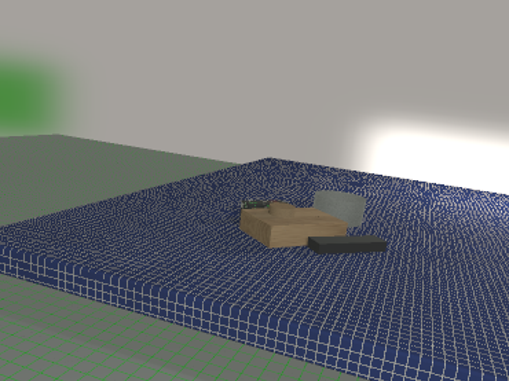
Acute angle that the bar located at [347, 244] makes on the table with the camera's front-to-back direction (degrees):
66
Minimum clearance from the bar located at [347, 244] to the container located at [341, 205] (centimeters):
8
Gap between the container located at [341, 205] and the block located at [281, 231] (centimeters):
3
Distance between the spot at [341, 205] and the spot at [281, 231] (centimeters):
15
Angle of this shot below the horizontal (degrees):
11
